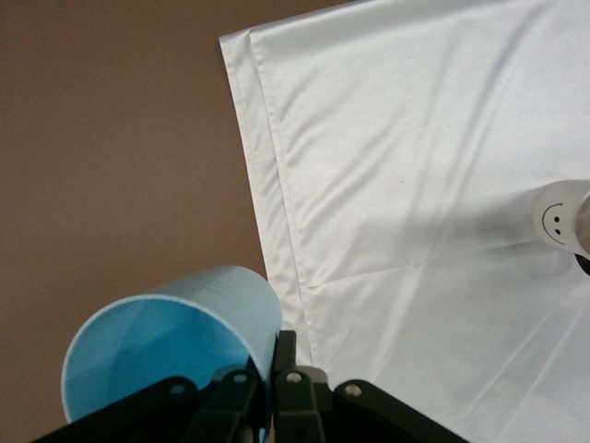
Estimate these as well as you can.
Point (295, 94) lies at a distance from the blue cup near (175, 342) of about 36.5 centimeters.
The picture puts the blue cup near (175, 342) at a depth of 19.5 centimeters.
In camera coordinates, point (31, 84) has a depth of 49.3 centimeters.
Of point (243, 421) and point (76, 54), nearest the camera position is point (243, 421).
The camera's distance to point (295, 94) comes out to 46.7 centimeters.
The range from the camera to point (160, 264) is 52.0 centimeters.
Along the camera's viewing axis, point (41, 71) is 48.9 centimeters out.
